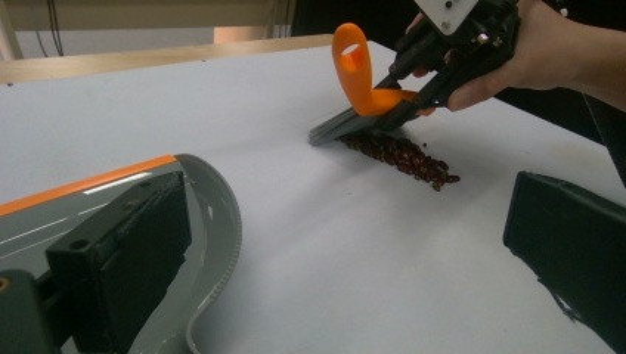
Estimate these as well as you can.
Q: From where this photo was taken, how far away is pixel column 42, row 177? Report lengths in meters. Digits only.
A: 0.218
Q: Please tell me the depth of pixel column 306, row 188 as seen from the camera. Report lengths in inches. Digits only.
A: 10.6
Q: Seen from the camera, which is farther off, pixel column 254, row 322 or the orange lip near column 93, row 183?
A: orange lip near column 93, row 183
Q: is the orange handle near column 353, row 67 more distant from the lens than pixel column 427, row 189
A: No.
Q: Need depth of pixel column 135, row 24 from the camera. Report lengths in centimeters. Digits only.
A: 133.0
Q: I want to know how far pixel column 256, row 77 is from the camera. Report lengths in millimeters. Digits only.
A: 420
